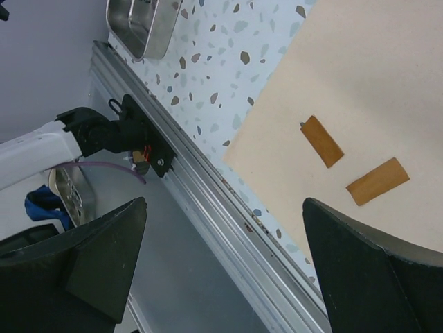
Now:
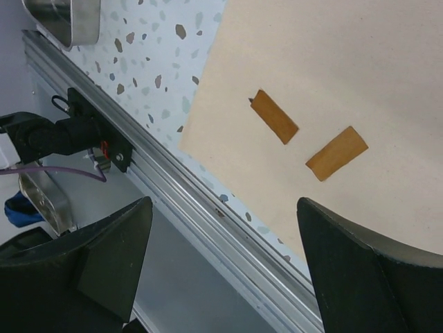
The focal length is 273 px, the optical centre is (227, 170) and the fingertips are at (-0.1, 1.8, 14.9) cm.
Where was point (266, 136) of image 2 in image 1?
[311, 158]
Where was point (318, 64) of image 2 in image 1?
[372, 99]
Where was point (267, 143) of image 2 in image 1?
[311, 164]
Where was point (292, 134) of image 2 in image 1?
[336, 159]
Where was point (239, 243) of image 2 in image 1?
[263, 259]
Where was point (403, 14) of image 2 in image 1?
out of view
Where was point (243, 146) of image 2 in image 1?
[287, 165]
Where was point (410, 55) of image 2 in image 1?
out of view
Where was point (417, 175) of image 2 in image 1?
out of view
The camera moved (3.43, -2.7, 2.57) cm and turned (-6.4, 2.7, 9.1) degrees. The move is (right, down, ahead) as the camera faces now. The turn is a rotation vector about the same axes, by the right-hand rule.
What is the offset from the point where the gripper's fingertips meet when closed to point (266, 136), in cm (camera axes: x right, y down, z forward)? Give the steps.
Match in image 1: (311, 158)
Lens distortion: small
Corrected for the turn = (311, 158) rotated by (6.4, -2.7, -9.1) degrees = (293, 115)
Disparity in x = 293 − 266 = 27 px
Pixels from centre = 293 − 227 = 66 px
Depth = (focal length × move right − pixels from centre × move ahead) / disparity = (273 × 3.43 − 66 × 2.57) / 27 = (936.39 − 169.62) / 27 = 766.77 / 27 = 28.4 cm
Right of the camera = (x − centre x) × depth / focal length = (266 − 227) × 28.4 / 273 = 4.1 cm
Down from the camera = (y − centre y) × depth / focal length = (136 − 170) × 28.4 / 273 = -3.5 cm
Offset = (right, down, depth) − fingertips = (4.1, -3.5, 28.4) − (-0.1, 1.8, 14.9) = (4.2, -5.3, 13.5) cm
Would the fingertips close on that exact spot? no
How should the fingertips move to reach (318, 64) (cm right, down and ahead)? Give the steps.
Match in image 1: (372, 99)
Lens distortion: small
Corrected for the turn = (372, 99) rotated by (6.4, -2.7, -9.1) degrees = (346, 46)
Disparity in x = 346 − 318 = 28 px
Pixels from centre = 346 − 227 = 119 px
Depth = (focal length × move right − pixels from centre × move ahead) / disparity = (273 × 3.43 − 119 × 2.57) / 28 = (936.39 − 305.83) / 28 = 630.56 / 28 = 22.5 cm
Right of the camera ≈ 7.6 cm
Down from the camera ≈ -8.9 cm
Offset = (right, down, depth) − fingertips = (7.6, -8.9, 22.5) − (-0.1, 1.8, 14.9) = (7.7, -10.7, 7.6) cm
Would the fingertips close on that exact spot? no
